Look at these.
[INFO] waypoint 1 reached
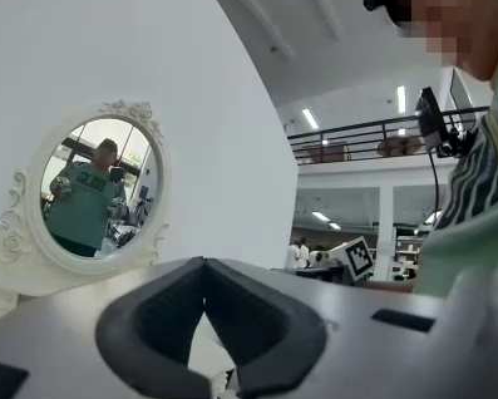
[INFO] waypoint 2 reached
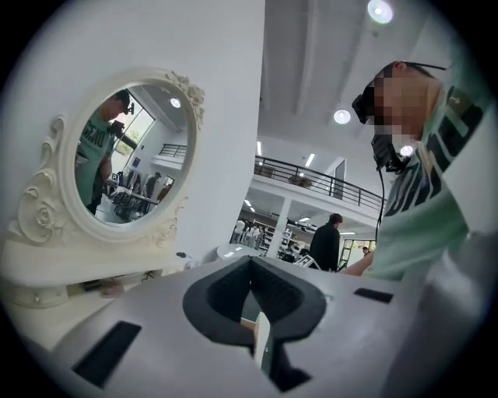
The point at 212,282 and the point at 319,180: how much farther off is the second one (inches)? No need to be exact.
160 inches

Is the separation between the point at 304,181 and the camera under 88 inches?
nope

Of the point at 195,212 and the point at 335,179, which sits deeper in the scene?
the point at 335,179

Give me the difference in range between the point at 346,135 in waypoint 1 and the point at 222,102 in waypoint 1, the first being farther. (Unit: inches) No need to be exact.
114 inches

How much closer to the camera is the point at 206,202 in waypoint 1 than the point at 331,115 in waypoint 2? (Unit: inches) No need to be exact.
103 inches

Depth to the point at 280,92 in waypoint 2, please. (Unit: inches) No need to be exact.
147 inches

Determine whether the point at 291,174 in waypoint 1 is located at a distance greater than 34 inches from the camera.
yep

